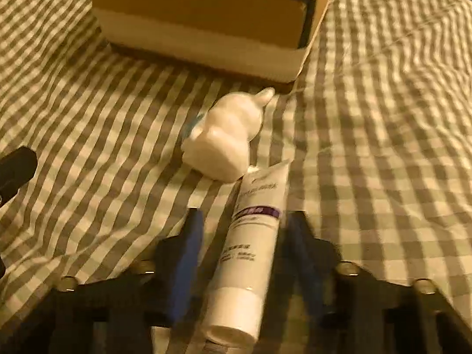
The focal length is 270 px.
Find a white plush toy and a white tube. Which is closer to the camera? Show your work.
White plush toy: at (225, 134), depth ≈ 16.3 cm
White tube: at (249, 254), depth ≈ 10.1 cm
Compare the depths: 10.1 < 16.3
Closer: white tube
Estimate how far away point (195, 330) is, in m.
0.089
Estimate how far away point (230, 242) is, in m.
0.111
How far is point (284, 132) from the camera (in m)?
0.213
